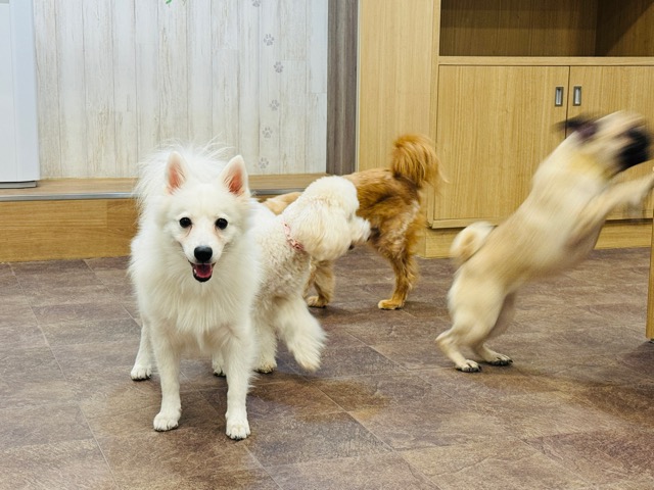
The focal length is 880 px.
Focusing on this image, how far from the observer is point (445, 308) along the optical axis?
3754 millimetres

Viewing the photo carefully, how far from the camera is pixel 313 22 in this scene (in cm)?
566

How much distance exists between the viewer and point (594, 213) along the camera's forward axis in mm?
2521

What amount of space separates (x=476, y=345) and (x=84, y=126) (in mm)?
3284

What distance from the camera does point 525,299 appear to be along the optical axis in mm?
3916

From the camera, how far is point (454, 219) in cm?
479

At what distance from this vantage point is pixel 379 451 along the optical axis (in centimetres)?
223

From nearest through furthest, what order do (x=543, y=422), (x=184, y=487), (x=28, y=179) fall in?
(x=184, y=487) → (x=543, y=422) → (x=28, y=179)

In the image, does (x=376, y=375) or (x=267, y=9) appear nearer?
(x=376, y=375)

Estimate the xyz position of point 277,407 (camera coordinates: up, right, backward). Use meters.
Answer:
(-0.47, -0.14, -2.55)

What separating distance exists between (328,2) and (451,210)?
1.77 m

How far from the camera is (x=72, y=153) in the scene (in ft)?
17.5

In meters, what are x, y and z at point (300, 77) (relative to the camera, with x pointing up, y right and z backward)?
(1.09, -0.17, -5.70)

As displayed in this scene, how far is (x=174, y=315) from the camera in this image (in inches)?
91.4

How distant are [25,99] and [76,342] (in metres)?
1.98

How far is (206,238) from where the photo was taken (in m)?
2.16

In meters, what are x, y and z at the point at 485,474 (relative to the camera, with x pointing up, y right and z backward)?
(-0.55, 0.38, -2.10)

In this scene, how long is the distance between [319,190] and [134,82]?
289cm

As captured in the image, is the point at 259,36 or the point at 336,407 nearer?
the point at 336,407

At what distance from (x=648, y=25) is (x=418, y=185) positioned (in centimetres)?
245

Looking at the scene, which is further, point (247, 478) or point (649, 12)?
point (649, 12)

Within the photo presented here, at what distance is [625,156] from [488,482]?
3.44 feet

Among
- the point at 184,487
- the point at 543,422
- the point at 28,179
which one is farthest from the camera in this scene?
the point at 28,179
